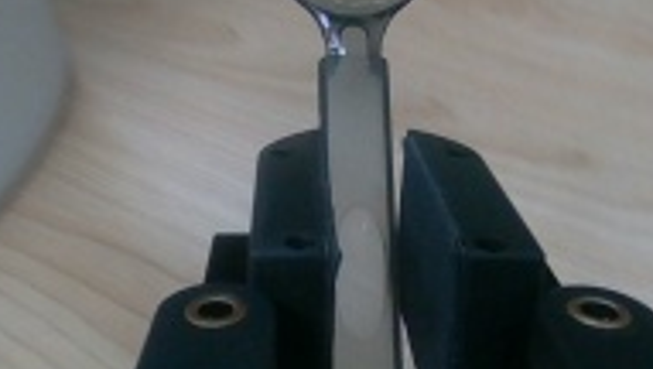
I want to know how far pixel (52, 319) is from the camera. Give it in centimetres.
21.8 centimetres
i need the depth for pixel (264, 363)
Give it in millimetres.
66 millimetres
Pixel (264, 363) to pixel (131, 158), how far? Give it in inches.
7.8 inches
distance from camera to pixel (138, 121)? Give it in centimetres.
26.1 centimetres
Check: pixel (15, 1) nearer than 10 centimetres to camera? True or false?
false
